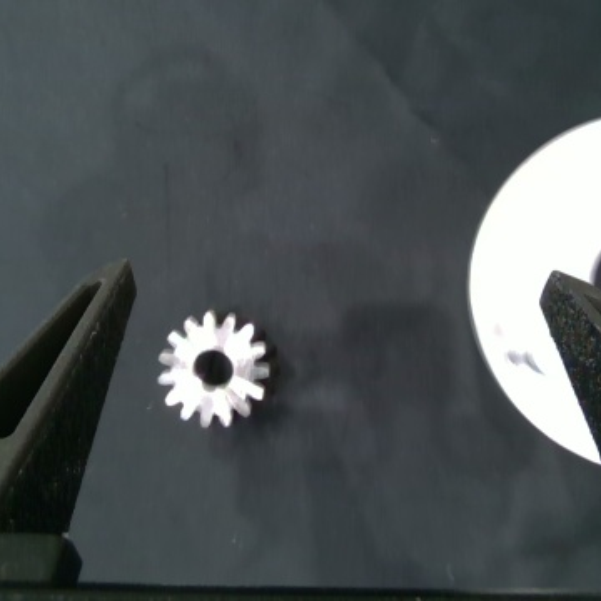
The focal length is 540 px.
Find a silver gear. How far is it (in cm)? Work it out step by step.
Location: (211, 399)
Edges: (213, 313), (213, 414)
Span in pixels = 414 − 313 = 101 px
Actual span ≈ 3.8 cm
Depth = focal length × actual span / span in pixels = 540 × 3.8 / 101 = 20.3 cm
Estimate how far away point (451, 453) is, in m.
0.22
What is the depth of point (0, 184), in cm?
23.9
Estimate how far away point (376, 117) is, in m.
0.22
